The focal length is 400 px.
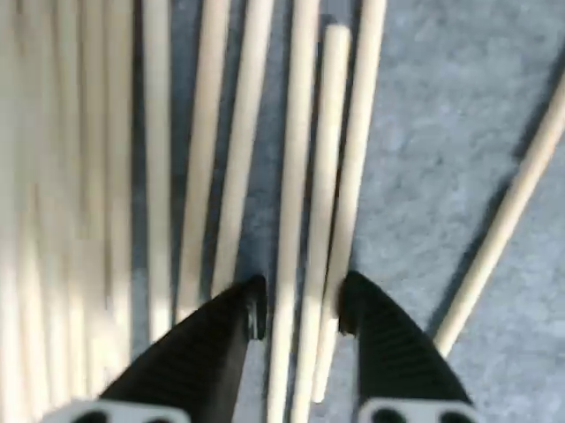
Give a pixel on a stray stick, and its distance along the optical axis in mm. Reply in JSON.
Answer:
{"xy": [503, 221], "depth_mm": 113}

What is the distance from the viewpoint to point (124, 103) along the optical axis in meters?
0.100

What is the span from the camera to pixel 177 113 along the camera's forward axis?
102mm

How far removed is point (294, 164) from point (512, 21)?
63 mm

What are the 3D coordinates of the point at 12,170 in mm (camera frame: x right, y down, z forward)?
(-74, -11, 105)

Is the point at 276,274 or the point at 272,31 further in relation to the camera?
the point at 276,274

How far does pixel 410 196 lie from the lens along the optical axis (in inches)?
4.35

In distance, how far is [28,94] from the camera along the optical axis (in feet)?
0.324

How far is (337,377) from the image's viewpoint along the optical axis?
0.430 feet

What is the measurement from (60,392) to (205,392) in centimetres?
7.1

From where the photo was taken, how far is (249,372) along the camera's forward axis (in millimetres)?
129

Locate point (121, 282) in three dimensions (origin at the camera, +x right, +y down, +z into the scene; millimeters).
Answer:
(-49, 20, 115)

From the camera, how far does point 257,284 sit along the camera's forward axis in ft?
0.373

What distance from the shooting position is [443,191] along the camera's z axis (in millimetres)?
110

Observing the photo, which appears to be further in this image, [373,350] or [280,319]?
[280,319]

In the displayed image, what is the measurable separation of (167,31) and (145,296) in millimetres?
74

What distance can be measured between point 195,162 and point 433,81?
6.4 cm
